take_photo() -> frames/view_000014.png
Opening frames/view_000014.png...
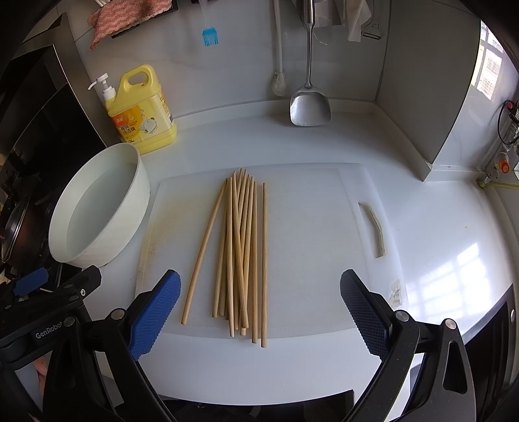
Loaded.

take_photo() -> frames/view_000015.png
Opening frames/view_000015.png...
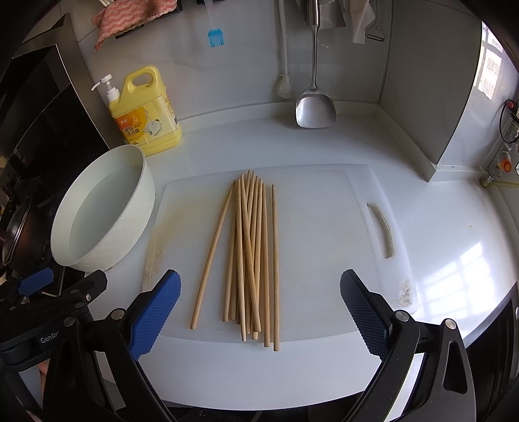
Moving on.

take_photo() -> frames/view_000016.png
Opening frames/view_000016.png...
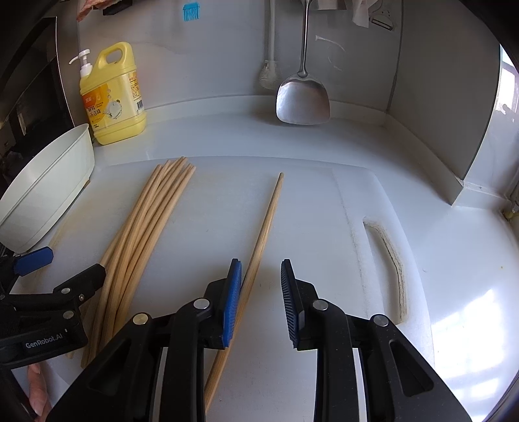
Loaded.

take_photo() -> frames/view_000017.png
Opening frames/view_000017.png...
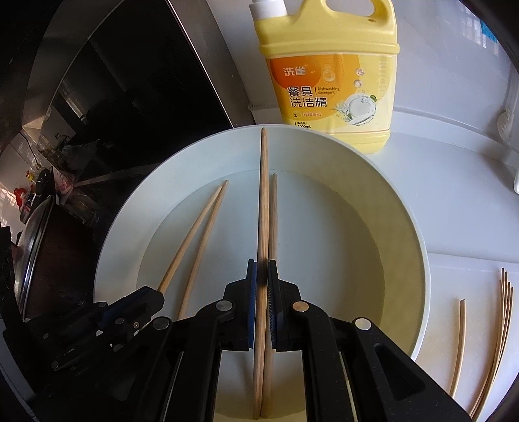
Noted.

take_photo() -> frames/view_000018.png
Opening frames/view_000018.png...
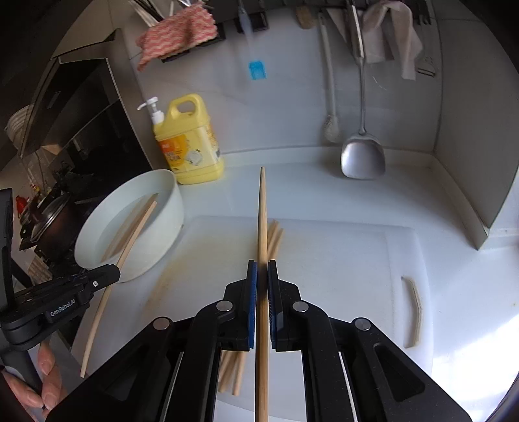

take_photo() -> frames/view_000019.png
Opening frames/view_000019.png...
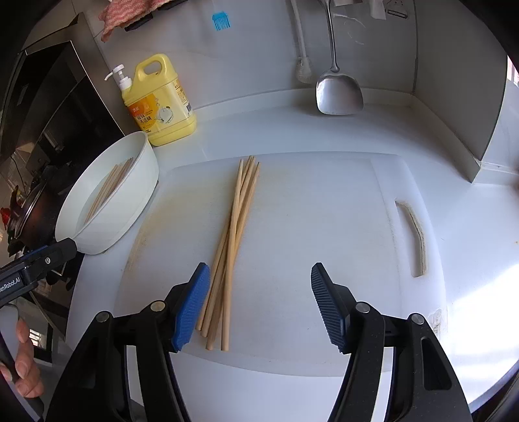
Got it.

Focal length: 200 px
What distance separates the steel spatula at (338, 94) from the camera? 29.9 cm
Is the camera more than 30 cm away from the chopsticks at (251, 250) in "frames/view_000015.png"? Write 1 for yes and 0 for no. 0
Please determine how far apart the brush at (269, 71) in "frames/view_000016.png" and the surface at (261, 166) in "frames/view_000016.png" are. 24.0 cm
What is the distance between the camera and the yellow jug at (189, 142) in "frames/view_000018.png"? 39.7 cm
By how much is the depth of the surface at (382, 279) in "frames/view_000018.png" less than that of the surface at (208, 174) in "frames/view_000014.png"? 13.6 cm
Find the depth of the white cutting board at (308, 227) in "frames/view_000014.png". 27.6 cm
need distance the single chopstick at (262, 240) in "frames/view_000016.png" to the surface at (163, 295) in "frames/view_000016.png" 8.2 cm
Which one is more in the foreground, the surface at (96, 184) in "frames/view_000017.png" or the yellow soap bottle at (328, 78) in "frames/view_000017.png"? The yellow soap bottle at (328, 78) in "frames/view_000017.png"
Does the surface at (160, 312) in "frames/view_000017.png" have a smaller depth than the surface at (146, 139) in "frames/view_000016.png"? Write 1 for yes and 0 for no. 1
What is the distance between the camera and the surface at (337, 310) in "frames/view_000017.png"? 13.7 cm
